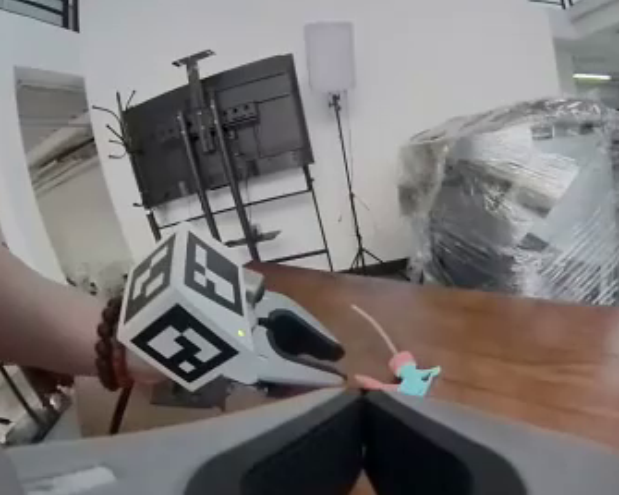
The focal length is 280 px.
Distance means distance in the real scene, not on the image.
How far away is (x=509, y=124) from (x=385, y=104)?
1.383 metres

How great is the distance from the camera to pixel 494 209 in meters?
0.477

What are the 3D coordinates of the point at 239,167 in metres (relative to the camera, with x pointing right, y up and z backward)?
(-0.429, 0.479, -1.670)

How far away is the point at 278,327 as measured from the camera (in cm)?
27.4

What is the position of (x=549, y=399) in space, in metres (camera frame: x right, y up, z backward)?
(0.245, -0.165, -0.204)

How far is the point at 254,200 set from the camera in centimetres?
185.2

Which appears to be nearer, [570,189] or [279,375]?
[279,375]

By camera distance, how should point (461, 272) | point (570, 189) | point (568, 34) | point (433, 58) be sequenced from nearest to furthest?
point (570, 189), point (461, 272), point (433, 58), point (568, 34)

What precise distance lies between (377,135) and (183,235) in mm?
1732

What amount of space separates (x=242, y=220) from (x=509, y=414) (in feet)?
5.275

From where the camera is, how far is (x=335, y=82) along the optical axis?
1.463 m

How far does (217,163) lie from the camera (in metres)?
1.641

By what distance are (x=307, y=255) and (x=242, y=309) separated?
5.837ft

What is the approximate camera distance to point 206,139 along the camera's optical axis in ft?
5.161

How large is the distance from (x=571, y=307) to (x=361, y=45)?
1.848 meters

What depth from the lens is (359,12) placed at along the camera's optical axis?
4.834ft

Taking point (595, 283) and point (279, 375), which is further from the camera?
point (595, 283)

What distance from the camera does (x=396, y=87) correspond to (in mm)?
1587

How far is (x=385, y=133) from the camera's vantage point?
1675 millimetres

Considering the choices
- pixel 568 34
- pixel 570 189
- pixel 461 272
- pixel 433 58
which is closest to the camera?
pixel 570 189

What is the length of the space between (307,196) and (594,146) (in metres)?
1.582

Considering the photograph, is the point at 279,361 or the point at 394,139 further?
the point at 394,139

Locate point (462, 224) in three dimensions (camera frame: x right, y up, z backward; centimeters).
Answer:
(34.6, 5.4, -57.2)
